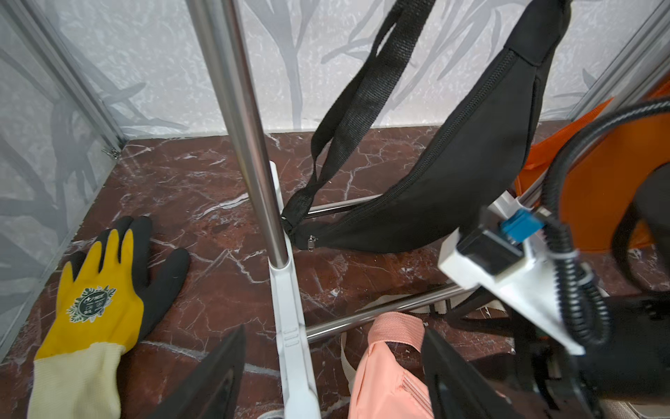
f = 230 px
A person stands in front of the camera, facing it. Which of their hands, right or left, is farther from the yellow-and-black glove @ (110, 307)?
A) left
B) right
A
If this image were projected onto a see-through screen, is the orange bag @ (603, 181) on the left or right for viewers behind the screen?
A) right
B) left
B
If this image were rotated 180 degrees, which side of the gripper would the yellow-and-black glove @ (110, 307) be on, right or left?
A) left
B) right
B
